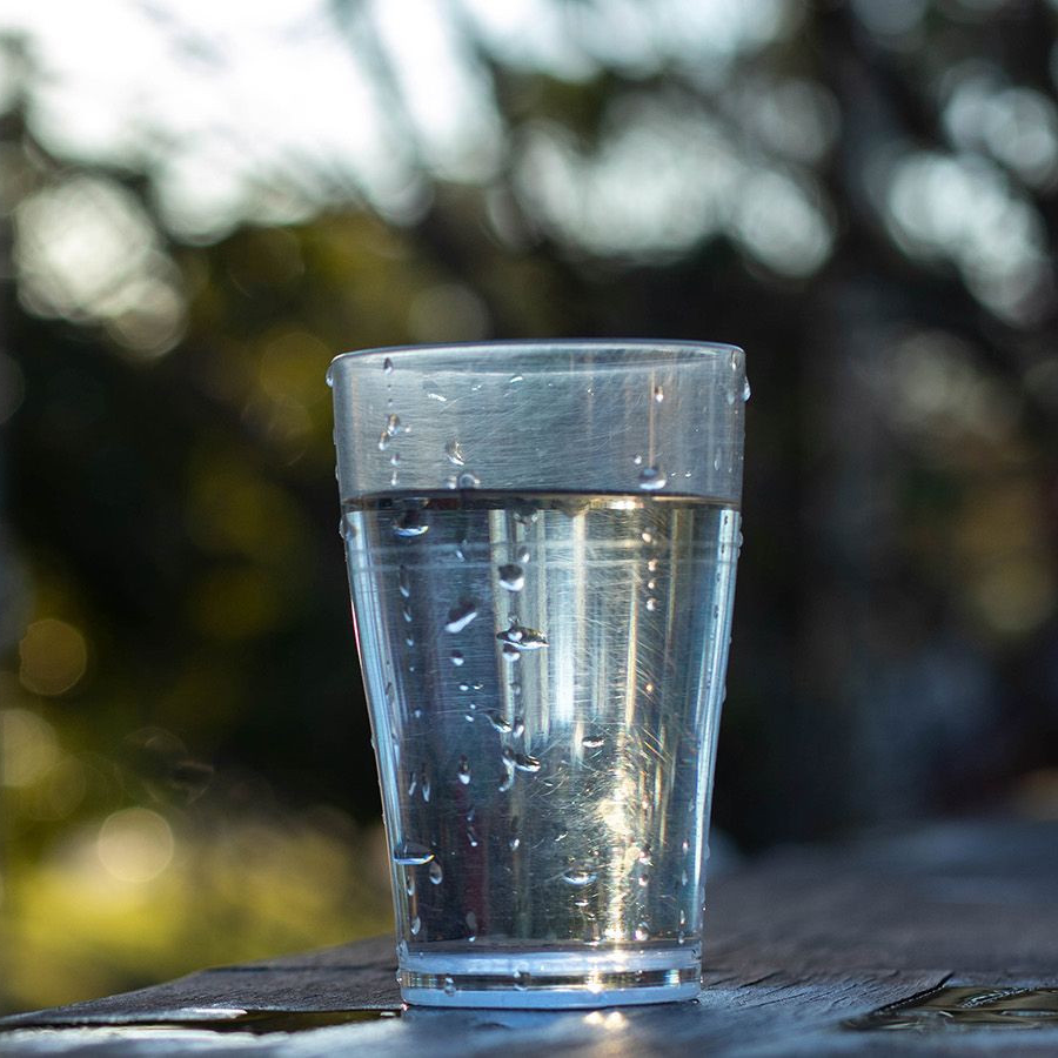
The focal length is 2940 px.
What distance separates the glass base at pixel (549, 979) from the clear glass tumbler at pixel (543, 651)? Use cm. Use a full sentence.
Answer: A string stretched from the glass base at pixel (549, 979) to the clear glass tumbler at pixel (543, 651) would measure 5.8 cm.
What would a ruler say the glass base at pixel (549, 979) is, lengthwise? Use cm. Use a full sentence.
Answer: At full length, the glass base at pixel (549, 979) measures close to 5.3 cm.
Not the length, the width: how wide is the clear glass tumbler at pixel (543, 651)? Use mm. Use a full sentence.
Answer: Width-wise, the clear glass tumbler at pixel (543, 651) comes in at 65 mm.
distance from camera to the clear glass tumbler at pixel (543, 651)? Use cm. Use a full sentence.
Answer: The clear glass tumbler at pixel (543, 651) is at a depth of 52.4 cm.
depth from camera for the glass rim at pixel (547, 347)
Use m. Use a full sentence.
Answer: From the viewpoint of this photo, the glass rim at pixel (547, 347) is 0.524 m away.
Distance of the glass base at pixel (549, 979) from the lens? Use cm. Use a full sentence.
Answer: The depth of the glass base at pixel (549, 979) is 52.1 cm.
